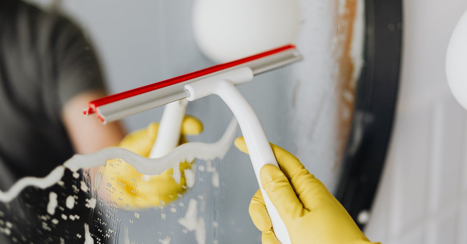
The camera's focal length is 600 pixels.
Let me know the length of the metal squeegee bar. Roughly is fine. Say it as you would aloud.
Nine inches

